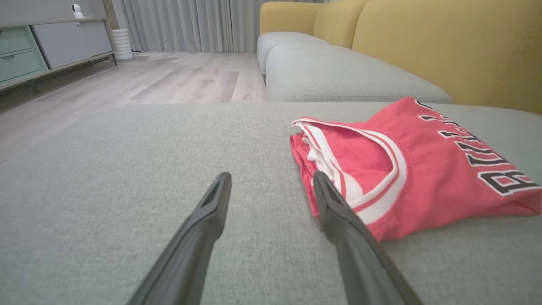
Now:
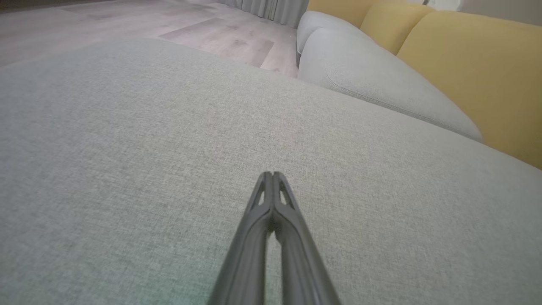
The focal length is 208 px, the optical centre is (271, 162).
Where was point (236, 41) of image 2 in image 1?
[204, 81]
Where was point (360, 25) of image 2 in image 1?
[312, 32]
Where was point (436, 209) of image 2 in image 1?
hidden
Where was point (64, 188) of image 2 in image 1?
[46, 266]
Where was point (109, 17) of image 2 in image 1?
[81, 96]
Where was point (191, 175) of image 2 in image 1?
[156, 222]
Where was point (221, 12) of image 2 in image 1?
[184, 59]
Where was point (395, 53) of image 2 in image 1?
[350, 47]
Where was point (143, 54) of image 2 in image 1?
[106, 125]
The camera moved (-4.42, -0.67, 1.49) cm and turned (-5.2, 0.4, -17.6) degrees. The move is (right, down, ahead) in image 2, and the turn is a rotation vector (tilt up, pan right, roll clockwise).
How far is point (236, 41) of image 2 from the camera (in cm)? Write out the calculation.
Same point in image 1: (204, 81)
Lens distortion: small
Corrected for the turn = (204, 81) rotated by (5.2, -0.4, 17.6) degrees = (231, 41)
Disparity in x = 231 - 236 = -5 px, too small to triangulate
Depth by eye ≈ 177.4 cm
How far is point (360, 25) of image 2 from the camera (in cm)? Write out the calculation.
Same point in image 1: (312, 32)
Lens distortion: small
Corrected for the turn = (312, 32) rotated by (5.2, -0.4, 17.6) degrees = (355, 25)
Disparity in x = 355 - 360 = -5 px, too small to triangulate
Depth by eye ≈ 228.9 cm
